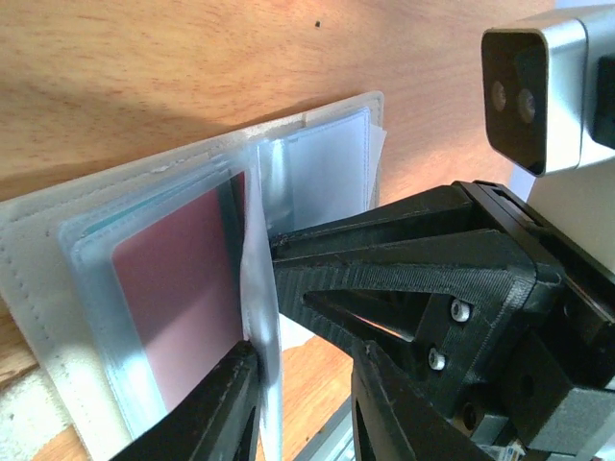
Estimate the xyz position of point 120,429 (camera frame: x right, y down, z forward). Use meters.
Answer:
(-0.054, 0.060, 0.110)

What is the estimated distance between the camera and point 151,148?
9.9cm

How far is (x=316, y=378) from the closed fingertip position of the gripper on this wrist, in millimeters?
134

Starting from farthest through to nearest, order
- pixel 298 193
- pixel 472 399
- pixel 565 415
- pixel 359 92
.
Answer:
pixel 359 92 > pixel 298 193 > pixel 472 399 > pixel 565 415

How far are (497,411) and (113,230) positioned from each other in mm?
121

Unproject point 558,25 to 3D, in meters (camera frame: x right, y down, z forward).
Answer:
(0.063, -0.050, 0.092)

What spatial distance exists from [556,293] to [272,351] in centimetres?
7.8

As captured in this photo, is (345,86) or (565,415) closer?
(565,415)

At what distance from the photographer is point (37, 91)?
76mm

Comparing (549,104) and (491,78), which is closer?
(549,104)

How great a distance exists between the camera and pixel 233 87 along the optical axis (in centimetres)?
11.5

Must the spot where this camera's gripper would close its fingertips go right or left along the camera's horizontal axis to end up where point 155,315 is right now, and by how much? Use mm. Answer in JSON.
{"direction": "left", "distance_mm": 44}

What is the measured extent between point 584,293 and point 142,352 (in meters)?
0.12

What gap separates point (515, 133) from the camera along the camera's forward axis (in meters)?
0.12

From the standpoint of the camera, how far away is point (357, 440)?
8.8 centimetres

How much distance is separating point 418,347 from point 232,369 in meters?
0.08

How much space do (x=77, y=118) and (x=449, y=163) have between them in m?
0.28

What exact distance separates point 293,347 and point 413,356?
0.239ft

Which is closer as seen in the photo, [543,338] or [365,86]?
[543,338]

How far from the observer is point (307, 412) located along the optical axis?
22.1 cm

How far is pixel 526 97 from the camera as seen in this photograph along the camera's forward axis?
0.351 ft

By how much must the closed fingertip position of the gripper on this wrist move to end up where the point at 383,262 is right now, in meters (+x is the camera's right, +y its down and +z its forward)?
(0.023, -0.023, 0.016)

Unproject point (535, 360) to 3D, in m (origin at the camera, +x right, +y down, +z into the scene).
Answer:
(0.065, 0.037, 0.104)

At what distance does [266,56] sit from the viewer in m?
0.12

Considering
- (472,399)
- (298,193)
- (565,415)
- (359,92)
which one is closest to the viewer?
(565,415)

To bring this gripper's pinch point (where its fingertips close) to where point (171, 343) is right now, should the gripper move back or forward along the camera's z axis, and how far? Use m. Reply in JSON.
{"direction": "forward", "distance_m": 0.020}

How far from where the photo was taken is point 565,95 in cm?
9.6
